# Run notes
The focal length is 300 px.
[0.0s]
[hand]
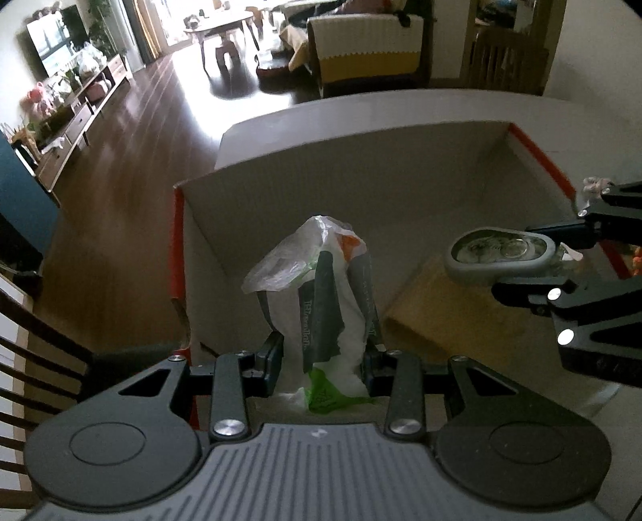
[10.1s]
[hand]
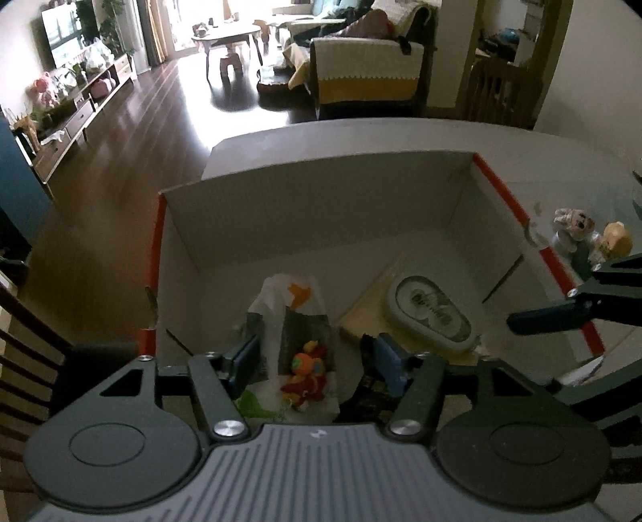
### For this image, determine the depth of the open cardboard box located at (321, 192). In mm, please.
247 millimeters.

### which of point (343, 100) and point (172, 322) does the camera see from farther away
Point (343, 100).

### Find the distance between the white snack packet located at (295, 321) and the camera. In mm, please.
202 millimeters.

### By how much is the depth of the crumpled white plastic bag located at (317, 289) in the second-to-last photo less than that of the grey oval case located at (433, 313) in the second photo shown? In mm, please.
99 millimeters.

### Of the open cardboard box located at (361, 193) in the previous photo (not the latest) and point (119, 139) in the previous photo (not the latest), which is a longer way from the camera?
Point (119, 139) in the previous photo (not the latest).

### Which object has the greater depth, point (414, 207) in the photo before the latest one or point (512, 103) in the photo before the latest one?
Point (512, 103) in the photo before the latest one.

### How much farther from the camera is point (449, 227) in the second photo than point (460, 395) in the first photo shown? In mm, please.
244 millimeters.

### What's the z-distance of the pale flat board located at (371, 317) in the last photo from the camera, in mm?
235 millimeters.

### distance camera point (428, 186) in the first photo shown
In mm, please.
249 millimeters.

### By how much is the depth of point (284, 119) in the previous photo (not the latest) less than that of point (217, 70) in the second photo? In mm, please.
2284 millimeters.

